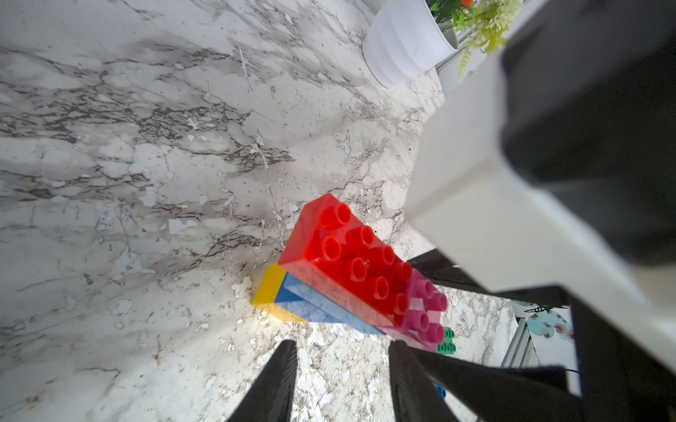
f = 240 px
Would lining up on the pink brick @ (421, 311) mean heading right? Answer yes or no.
Yes

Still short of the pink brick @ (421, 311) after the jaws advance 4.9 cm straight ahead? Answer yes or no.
No

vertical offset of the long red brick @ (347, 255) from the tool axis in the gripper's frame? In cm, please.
Up: 2.9 cm

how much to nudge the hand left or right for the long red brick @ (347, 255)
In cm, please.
Right: 0.3 cm

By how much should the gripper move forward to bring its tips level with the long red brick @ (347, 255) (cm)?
~1.9 cm

